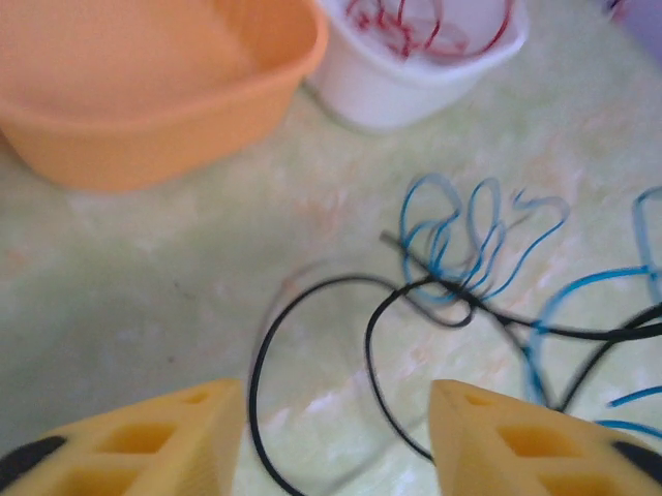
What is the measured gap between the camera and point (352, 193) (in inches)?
9.85

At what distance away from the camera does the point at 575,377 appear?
24.8 centimetres

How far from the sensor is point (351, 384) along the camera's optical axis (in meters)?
0.199

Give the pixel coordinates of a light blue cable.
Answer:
(485, 241)

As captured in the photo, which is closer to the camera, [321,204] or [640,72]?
[321,204]

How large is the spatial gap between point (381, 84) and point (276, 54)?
6.7cm

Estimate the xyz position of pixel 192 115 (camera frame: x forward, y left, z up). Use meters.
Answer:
(0.157, 0.054, 0.052)

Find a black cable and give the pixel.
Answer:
(295, 303)

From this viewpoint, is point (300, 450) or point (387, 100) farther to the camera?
point (387, 100)

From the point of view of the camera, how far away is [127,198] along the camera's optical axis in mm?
201

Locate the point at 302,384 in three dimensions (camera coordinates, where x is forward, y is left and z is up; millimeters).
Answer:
(192, 13, -65)

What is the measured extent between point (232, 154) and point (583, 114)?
1.133 feet

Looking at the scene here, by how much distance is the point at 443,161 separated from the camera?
0.953 ft

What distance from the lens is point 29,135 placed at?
0.142m

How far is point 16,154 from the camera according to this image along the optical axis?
191 mm

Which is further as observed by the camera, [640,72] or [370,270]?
[640,72]

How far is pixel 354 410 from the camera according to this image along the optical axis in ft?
0.638

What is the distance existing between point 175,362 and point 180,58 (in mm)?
180

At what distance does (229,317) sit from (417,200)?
0.143 m
